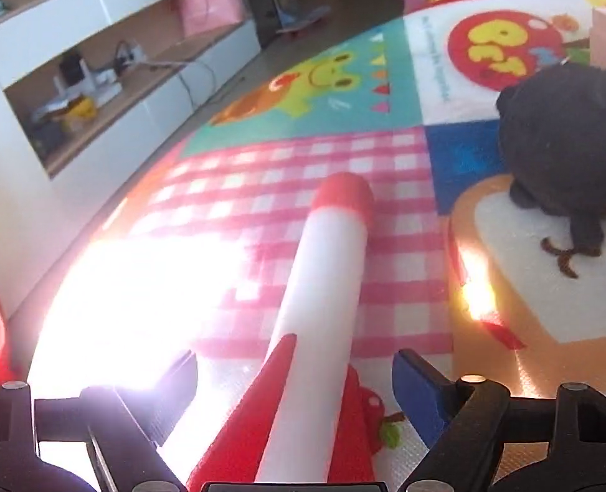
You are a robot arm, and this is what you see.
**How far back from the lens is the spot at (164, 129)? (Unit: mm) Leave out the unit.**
1794

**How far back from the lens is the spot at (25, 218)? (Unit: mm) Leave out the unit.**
1232

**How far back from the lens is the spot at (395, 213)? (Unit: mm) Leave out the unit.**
240

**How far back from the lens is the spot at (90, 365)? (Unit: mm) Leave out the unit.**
215

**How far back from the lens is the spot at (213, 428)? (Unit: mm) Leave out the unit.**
169

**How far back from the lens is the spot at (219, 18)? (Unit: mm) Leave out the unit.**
2259

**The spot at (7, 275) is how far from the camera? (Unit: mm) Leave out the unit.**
1178

